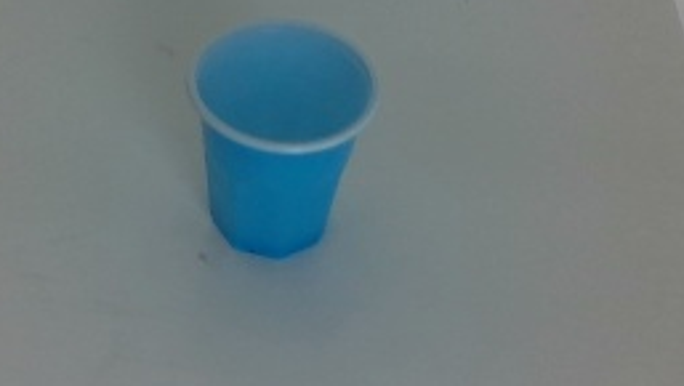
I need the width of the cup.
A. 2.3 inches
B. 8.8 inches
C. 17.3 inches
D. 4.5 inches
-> A.
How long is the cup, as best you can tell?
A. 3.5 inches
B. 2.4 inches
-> A.
